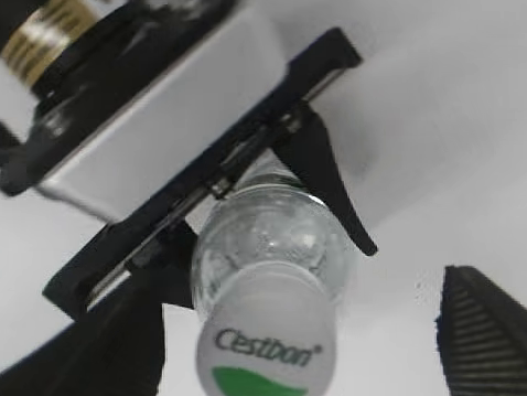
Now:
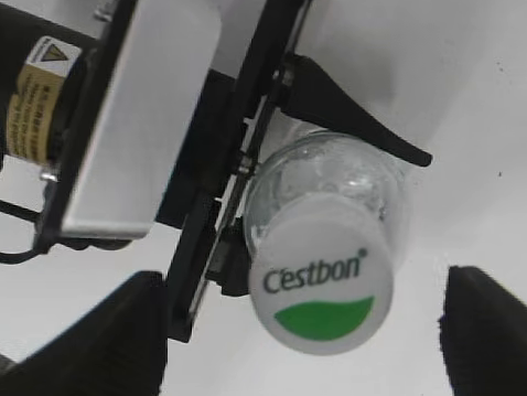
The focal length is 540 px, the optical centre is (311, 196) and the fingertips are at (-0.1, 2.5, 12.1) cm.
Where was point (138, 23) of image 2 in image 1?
[219, 39]
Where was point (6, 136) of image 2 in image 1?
[7, 41]
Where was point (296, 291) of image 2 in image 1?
[242, 356]
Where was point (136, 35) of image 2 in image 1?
[210, 48]
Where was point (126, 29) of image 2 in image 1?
[204, 35]
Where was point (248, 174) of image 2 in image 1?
[219, 196]
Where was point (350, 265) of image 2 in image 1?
[301, 354]
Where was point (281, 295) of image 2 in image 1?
[227, 353]
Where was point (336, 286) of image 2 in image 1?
[280, 367]
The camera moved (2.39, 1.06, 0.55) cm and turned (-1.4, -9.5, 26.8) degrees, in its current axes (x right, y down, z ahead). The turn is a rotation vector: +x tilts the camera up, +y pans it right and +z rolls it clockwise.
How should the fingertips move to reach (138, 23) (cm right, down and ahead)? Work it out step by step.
Same point in image 1: (219, 39)
Lens distortion: small
Without the rotation = (219, 39) rotated by (1.4, 9.5, -26.8) degrees = (243, 66)
Disparity in x = 243 - 138 = 105 px
Pixels from centre = 243 - 311 = -68 px
Depth = (focal length * move right - pixels from centre * move ahead) / disparity = (540 * 2.39 - (-68) * 0.55) / 105 = (1290.6 - (-37.4)) / 105 = 1328 / 105 = 12.6 cm
Right of the camera = (x - centre x) * depth / focal length = (138 - 311) * 12.6 / 540 = -4.0 cm
Down from the camera = (y - centre y) * depth / focal length = (23 - 196) * 12.6 / 540 = -4.0 cm
From the fingertips = (right, down, depth) - fingertips = (-4.0, -4.0, 12.6) - (-0.1, 2.5, 12.1) = (-3.9, -6.5, 0.5) cm
Would closing now pinch that exact spot? no
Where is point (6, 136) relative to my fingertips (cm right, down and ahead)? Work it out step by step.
Same point in image 1: (7, 41)
Lens distortion: small
Without the rotation = (7, 41) rotated by (1.4, 9.5, -26.8) degrees = (76, 163)
Disparity in x = 76 - 6 = 70 px
Pixels from centre = 76 - 311 = -235 px
Depth = (focal length * move right - pixels from centre * move ahead) / disparity = (540 * 2.39 - (-235) * 0.55) / 70 = (1290.6 - (-129.25)) / 70 = 1419.85 / 70 = 20.3 cm
Right of the camera = (x - centre x) * depth / focal length = (6 - 311) * 20.3 / 540 = -11.5 cm
Down from the camera = (y - centre y) * depth / focal length = (136 - 196) * 20.3 / 540 = -2.3 cm
From the fingertips = (right, down, depth) - fingertips = (-11.5, -2.3, 20.3) - (-0.1, 2.5, 12.1) = (-11.4, -4.8, 8.2) cm
Would closing now pinch that exact spot? no
